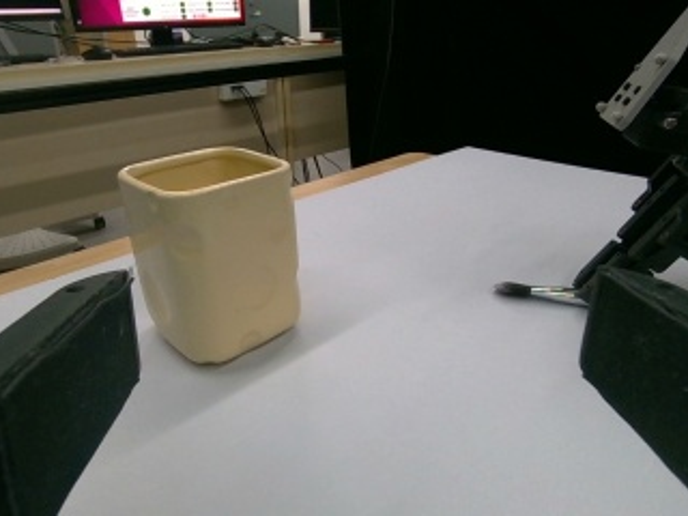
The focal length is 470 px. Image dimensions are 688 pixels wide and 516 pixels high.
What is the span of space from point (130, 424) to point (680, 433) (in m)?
0.23

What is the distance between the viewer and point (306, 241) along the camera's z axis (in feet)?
1.43

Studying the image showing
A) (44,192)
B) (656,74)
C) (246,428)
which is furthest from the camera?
(44,192)

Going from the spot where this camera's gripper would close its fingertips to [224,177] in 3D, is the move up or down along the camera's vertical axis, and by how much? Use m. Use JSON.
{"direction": "up", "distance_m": 0.061}

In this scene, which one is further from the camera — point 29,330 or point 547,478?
point 547,478

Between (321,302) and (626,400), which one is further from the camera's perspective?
(321,302)

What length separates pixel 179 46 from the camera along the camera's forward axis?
1696mm

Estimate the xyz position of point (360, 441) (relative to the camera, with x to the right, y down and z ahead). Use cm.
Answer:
(0.7, 8.8, 22.4)

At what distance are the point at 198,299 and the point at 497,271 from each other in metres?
0.24

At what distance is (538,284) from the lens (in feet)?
1.17

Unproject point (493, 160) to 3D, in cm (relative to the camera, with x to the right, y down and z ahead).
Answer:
(20.8, -13.8, 67.2)

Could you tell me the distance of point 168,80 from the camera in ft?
3.61

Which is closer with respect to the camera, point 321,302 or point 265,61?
point 321,302

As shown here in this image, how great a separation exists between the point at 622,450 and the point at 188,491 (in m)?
0.20

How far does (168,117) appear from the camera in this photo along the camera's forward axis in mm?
1420

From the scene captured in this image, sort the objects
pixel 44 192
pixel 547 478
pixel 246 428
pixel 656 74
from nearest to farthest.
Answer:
pixel 547 478
pixel 246 428
pixel 656 74
pixel 44 192

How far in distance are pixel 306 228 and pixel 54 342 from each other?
39.9 centimetres

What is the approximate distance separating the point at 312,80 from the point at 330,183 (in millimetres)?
1256

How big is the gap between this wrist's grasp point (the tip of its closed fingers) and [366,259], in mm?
287

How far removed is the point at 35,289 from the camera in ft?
1.19

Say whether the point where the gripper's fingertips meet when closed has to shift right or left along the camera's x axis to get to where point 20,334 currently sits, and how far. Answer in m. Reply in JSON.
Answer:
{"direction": "left", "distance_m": 0.049}

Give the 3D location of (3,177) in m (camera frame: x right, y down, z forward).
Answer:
(-0.915, -0.217, 1.182)

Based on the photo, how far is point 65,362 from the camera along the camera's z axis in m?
0.07

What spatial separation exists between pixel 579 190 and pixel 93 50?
4.652 ft

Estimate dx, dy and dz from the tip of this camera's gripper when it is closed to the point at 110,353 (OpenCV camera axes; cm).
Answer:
(-4.3, 1.0, -3.3)

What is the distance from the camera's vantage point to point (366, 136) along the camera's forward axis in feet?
5.46

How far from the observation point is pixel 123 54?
1.44 m
